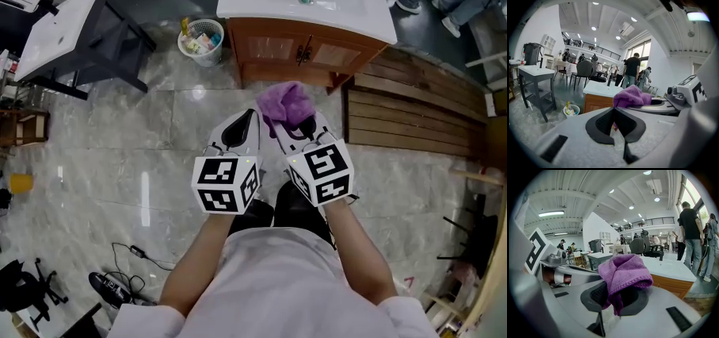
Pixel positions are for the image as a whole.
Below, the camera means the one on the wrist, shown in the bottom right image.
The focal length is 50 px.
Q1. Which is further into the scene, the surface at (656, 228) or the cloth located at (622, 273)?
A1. The surface at (656, 228)

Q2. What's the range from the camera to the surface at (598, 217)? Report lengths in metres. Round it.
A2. 3.36m

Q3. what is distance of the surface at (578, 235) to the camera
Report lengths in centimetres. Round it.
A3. 428cm

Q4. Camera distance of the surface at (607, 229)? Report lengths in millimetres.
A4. 4326mm

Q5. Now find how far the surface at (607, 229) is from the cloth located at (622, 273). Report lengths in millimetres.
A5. 4880mm

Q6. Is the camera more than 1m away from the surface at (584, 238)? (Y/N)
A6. Y

